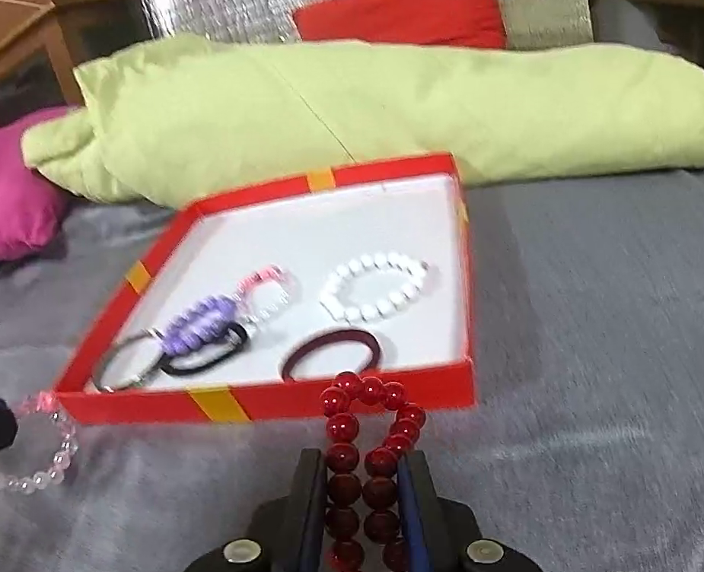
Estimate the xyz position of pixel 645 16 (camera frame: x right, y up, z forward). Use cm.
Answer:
(63.4, 62.0, 75.7)

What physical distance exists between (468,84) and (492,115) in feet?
0.131

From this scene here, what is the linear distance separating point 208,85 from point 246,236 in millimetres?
184

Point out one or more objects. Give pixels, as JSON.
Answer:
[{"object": "dark red bead bracelet", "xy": [367, 458]}]

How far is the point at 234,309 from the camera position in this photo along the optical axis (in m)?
0.312

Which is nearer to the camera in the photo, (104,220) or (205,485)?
(205,485)

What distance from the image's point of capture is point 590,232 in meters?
0.313

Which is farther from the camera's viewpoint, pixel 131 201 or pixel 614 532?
pixel 131 201

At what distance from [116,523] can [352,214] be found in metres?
0.298

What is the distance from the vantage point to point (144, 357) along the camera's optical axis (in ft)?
1.017

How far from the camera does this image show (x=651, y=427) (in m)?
0.172

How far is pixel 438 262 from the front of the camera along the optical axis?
308mm

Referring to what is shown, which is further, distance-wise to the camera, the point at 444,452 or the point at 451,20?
the point at 451,20

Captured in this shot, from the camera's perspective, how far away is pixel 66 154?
1.718 feet

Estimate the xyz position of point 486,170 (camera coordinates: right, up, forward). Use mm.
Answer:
(120, 107, 402)

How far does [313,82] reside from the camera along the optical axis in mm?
429

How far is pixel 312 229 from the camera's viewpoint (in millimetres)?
396

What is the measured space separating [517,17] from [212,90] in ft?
2.288
